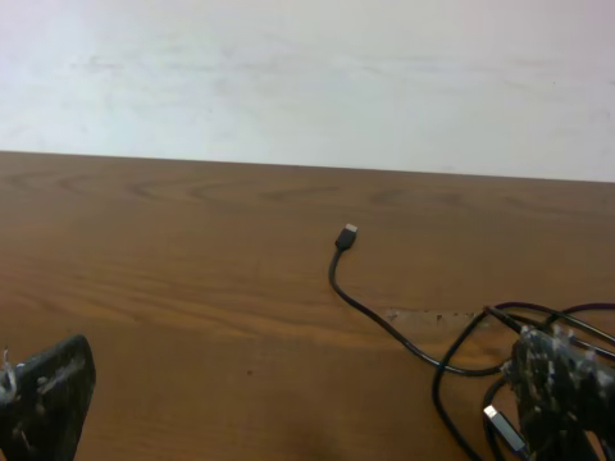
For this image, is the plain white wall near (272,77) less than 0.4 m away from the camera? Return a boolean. False
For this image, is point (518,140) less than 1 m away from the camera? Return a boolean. True
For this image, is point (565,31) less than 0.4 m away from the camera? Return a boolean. False
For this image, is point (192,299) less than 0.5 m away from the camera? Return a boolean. True
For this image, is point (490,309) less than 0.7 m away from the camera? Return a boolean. True
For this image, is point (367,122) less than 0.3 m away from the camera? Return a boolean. False
